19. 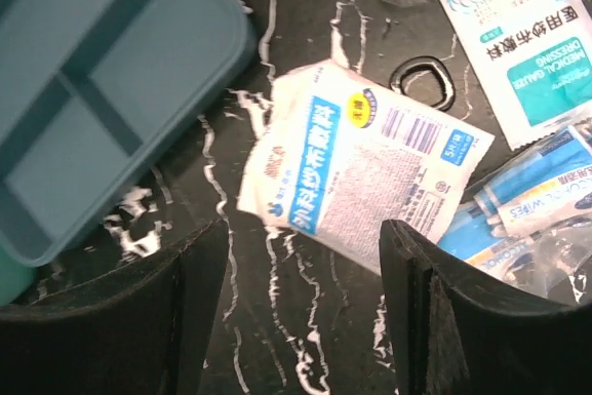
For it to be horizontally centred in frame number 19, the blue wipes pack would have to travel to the left.
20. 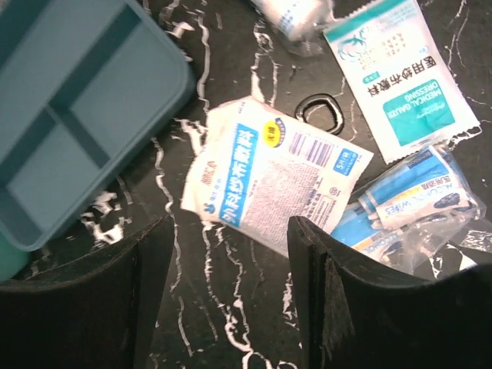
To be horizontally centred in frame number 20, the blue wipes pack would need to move left.
